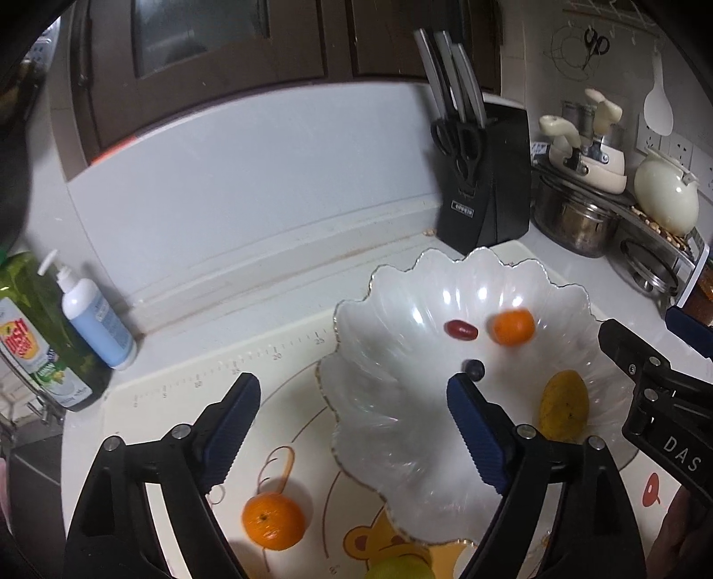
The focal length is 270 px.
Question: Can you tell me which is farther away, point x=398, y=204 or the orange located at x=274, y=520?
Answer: point x=398, y=204

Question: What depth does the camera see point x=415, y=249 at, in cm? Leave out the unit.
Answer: 41.2

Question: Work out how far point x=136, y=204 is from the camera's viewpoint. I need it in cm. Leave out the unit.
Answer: 23.5

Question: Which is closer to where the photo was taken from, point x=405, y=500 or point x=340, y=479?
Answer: point x=405, y=500

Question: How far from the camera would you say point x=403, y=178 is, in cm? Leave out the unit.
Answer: 38.6

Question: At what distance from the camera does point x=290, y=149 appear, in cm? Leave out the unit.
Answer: 29.1

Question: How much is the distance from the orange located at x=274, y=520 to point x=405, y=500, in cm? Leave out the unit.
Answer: 8.7

